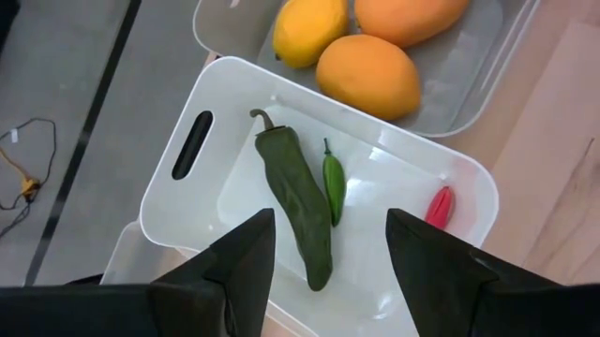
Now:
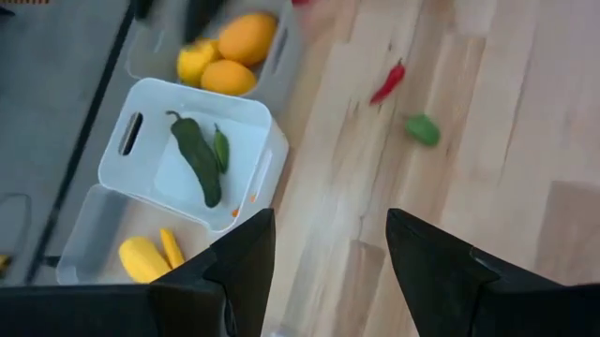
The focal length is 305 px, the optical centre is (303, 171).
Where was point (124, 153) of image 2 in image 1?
[179, 176]
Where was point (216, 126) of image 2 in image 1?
[326, 144]
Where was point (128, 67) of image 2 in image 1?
[195, 29]
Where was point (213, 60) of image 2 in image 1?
[341, 30]
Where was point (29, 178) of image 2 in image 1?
[55, 103]
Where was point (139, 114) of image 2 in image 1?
[208, 115]
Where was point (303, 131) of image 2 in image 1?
hidden
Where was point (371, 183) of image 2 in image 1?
out of view
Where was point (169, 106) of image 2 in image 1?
[253, 100]
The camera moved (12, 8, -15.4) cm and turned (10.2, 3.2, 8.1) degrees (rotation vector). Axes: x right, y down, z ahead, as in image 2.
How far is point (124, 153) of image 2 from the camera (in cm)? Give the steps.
Match in image 1: (179, 176)
Lens distortion: small
With the camera's turn undone = (179, 176) rotated by (-10.2, -3.2, -8.1) degrees = (161, 251)
Parallax in y = 251 - 153 = 98 px
Pixels from centre = 251 - 171 = 80 px
Depth = (focal length * move down - pixels from centre * move ahead) / parallax = (305 * 8 - 80 * (-15.4)) / 98 = (2440 - (-1232)) / 98 = 3672 / 98 = 37.5 cm
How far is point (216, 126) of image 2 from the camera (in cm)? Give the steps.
Match in image 1: (326, 144)
Lens distortion: small
With the camera's turn undone = (326, 144) rotated by (-10.2, -3.2, -8.1) degrees = (309, 197)
Parallax in x = 309 - 216 = 93 px
Pixels from centre = 309 - 303 = 6 px
Depth = (focal length * move right - pixels from centre * move ahead) / parallax = (305 * 12 - 6 * (-15.4)) / 93 = (3660 - (-92.4)) / 93 = 3752.4 / 93 = 40.3 cm
